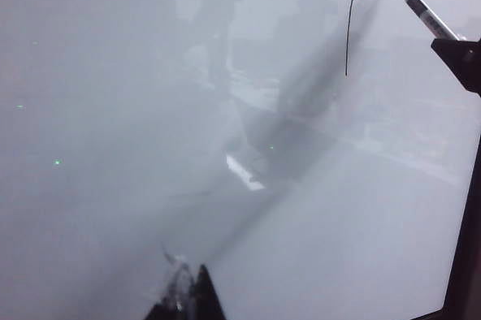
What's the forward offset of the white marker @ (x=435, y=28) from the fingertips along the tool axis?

14.1 in

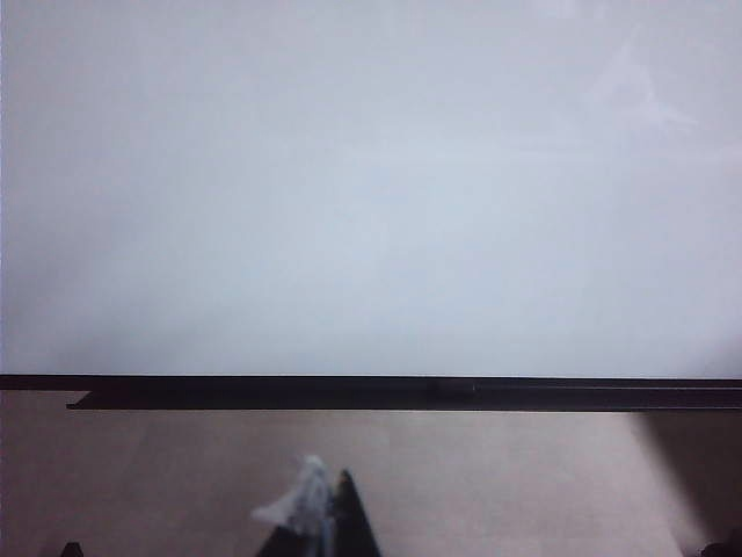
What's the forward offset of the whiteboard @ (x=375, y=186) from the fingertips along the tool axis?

12.1 in

